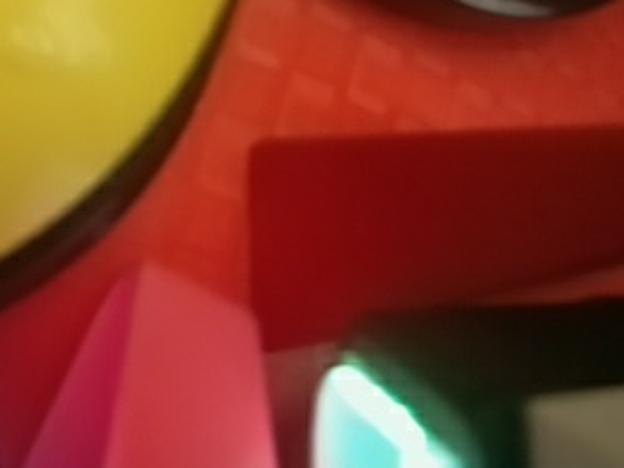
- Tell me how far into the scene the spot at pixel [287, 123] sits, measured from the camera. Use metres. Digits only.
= 0.087
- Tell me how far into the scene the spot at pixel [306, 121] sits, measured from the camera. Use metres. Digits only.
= 0.088
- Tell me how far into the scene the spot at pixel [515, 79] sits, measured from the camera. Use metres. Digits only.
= 0.106
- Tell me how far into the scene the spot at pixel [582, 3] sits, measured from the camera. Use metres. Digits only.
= 0.095
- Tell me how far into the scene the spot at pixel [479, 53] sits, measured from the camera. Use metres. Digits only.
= 0.102
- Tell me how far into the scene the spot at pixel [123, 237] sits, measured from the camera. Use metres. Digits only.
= 0.078
